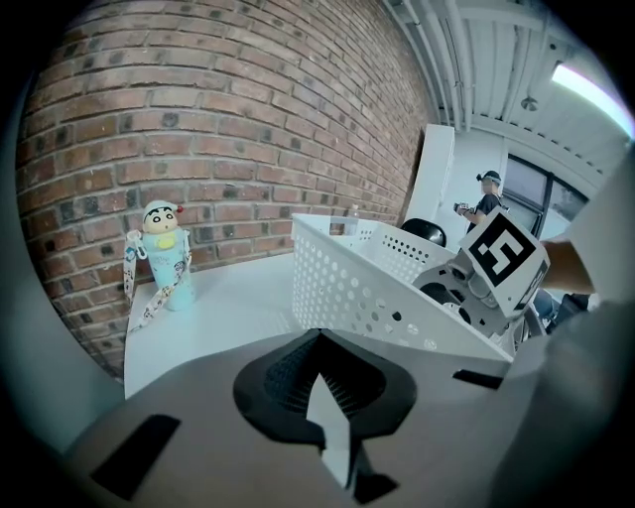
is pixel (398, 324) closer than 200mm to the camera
Yes.
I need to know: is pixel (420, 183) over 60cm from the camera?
Yes.
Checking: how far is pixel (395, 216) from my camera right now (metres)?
1.303m.
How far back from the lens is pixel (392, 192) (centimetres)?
106.0cm.
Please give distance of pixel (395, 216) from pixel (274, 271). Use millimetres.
1290mm.
